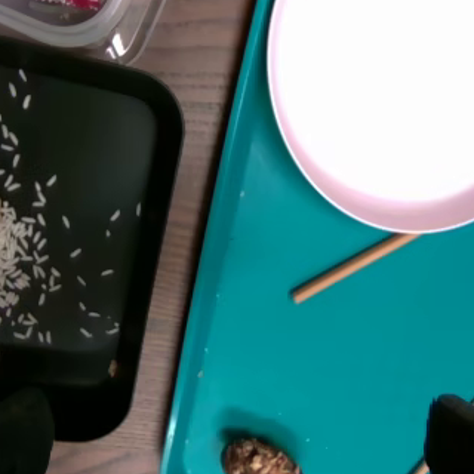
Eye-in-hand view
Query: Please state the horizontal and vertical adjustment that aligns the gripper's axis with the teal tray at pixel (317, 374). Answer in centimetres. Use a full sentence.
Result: To center the teal tray at pixel (317, 374) on the tool axis, the gripper moves 5 cm right and 14 cm down.
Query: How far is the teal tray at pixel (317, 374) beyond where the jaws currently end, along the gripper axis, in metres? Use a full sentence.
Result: Counting only the direction the gripper points, the teal tray at pixel (317, 374) is ahead of the jaw tips by 0.17 m.
